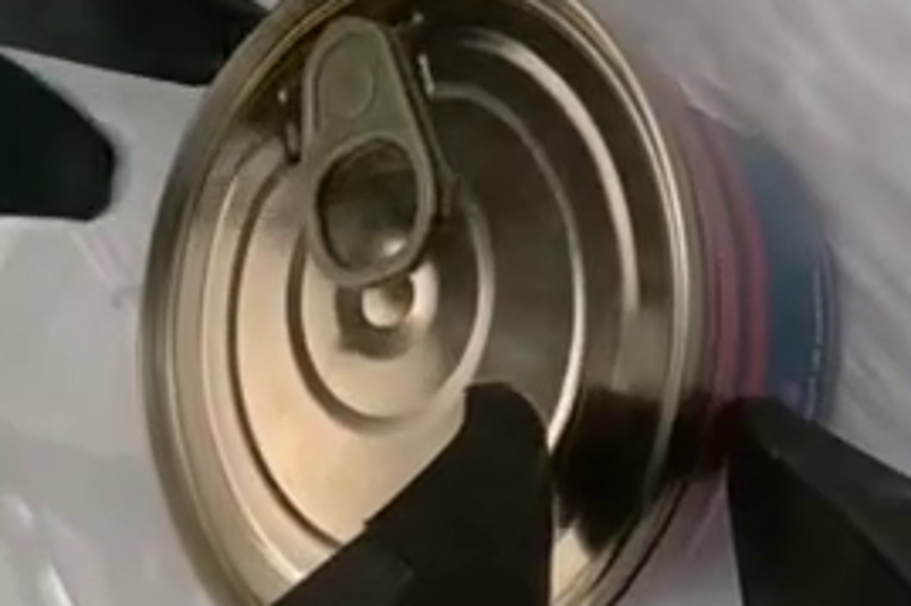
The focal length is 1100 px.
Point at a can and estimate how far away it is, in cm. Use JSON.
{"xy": [465, 211], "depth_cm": 12.4}
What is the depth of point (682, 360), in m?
0.10
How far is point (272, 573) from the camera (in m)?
0.13
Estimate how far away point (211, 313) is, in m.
0.14
